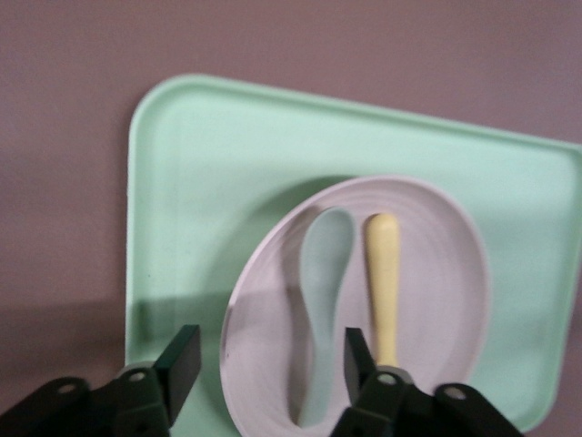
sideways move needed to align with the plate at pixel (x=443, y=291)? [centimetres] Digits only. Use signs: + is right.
12.0

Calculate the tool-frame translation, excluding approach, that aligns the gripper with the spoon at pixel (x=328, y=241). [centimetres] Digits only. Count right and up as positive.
(3.1, 4.7)

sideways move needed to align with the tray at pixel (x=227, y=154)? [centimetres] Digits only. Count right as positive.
-2.6

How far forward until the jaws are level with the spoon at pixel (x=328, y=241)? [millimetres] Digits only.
46

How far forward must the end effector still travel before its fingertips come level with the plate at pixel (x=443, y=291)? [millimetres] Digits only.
95

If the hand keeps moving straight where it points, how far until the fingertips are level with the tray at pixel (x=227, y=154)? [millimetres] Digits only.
40

